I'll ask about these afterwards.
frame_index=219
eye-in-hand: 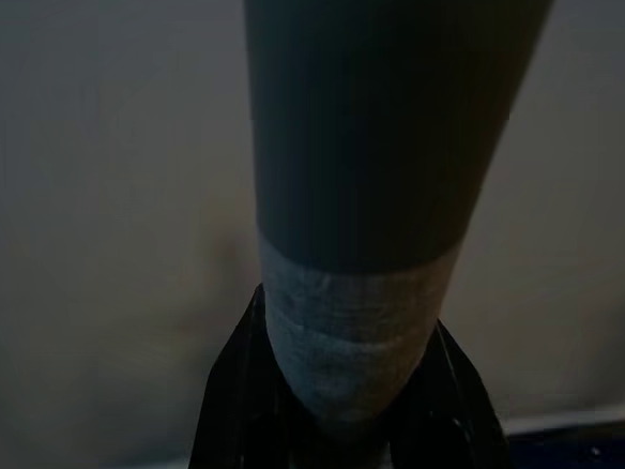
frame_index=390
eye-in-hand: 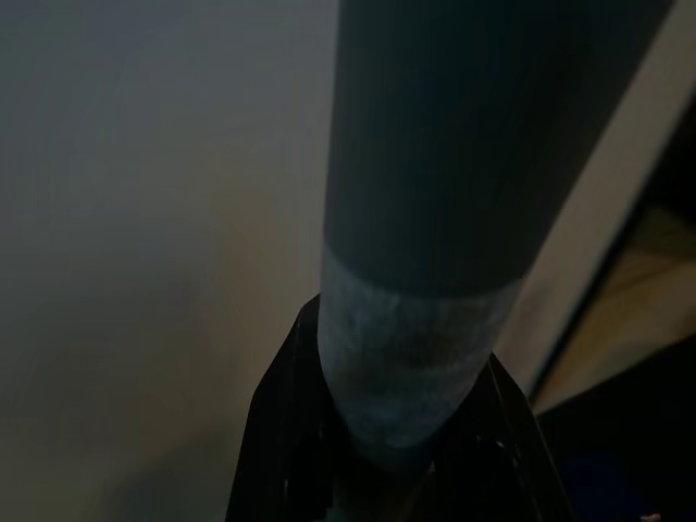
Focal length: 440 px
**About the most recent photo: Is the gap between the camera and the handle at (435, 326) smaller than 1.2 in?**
no

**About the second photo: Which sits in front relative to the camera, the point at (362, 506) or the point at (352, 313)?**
point at (352, 313)

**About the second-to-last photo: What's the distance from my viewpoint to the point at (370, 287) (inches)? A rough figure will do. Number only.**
2

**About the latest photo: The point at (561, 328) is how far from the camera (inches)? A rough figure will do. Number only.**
24

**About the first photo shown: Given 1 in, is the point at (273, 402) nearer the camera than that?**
no

